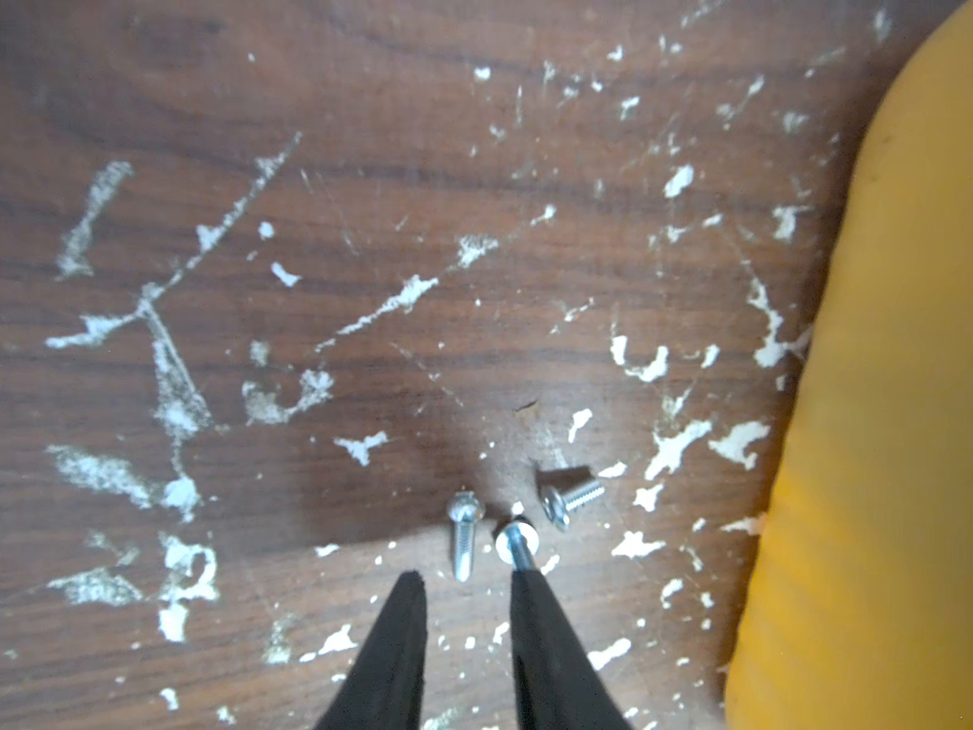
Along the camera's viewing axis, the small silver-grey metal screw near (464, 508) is 0.11m out.
